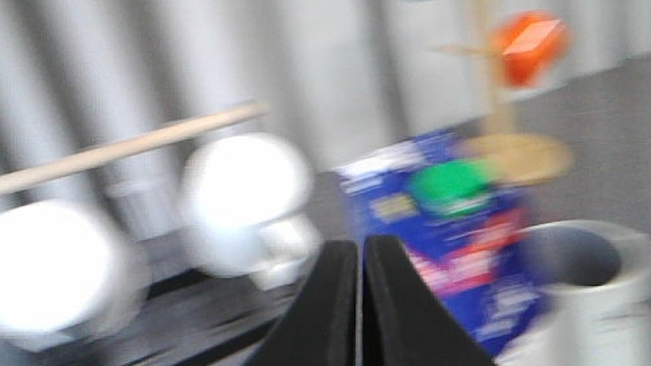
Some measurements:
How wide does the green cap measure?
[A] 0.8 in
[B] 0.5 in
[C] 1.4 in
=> [C] 1.4 in
